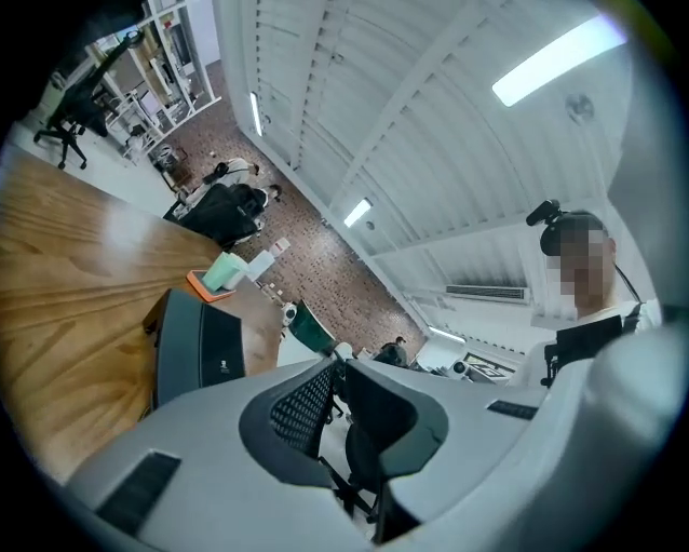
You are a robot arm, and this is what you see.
> Give the depth of the spot at (326, 261) relative to the camera. Use feet. Format: JSON
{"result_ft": 13.0}
> Compute the depth of the spot at (435, 177) in camera coordinates. Use feet. Format: JSON
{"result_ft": 5.4}
> Depth to the spot at (337, 175), please. Use feet. Format: JSON
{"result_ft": 9.8}
> How far does the spot at (328, 258) sit from the spot at (477, 221)? Use feet. Format: JSON
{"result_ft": 10.2}
> Does the spot at (400, 301) sit beyond the 34 feet mark from the camera? Format: JSON
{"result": false}
> What's the difference between how far the spot at (414, 233) is and how far the spot at (477, 221) is from the camera? Use feet. Format: JSON
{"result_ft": 3.5}
